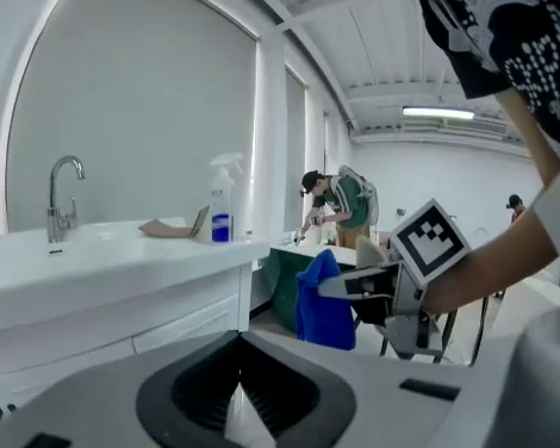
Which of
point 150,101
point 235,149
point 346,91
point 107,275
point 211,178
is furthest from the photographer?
point 346,91

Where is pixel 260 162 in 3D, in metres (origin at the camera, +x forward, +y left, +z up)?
(1.499, 0.153, 0.521)

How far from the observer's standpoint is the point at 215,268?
1.100ft

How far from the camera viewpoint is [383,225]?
3.745 m

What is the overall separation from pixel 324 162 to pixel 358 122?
5.378 feet

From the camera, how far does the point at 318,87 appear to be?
7.815 ft

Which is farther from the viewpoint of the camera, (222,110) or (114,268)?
(222,110)

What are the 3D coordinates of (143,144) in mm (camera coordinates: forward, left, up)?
(716, 659, 428)

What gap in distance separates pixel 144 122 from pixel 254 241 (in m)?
0.876

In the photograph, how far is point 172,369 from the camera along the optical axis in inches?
1.92

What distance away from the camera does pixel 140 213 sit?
2.386 ft

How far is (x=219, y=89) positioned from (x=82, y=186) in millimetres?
1099

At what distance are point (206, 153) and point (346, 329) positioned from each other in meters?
1.184

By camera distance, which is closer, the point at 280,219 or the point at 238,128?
the point at 238,128

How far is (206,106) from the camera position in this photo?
40.74 inches

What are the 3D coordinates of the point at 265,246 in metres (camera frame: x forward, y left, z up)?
(0.480, 0.039, -0.059)

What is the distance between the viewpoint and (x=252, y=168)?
1.490 m

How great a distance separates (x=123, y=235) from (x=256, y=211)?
1113 mm

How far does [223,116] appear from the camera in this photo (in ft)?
3.837

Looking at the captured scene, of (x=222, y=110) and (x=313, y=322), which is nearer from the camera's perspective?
(x=313, y=322)

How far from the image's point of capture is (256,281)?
1.325 metres

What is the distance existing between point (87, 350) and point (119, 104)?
1.021 meters

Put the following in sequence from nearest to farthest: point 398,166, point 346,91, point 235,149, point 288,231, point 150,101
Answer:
point 150,101 → point 235,149 → point 288,231 → point 346,91 → point 398,166
